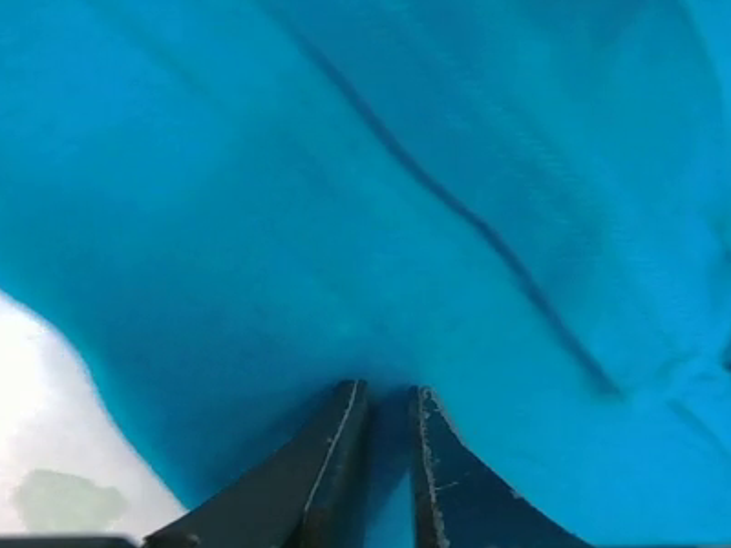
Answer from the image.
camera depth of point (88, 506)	143 mm
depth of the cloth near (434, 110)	147 mm
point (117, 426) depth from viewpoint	141 mm
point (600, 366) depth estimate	164 mm
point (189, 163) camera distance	137 mm
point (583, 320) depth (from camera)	160 mm
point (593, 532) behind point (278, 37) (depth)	33 mm
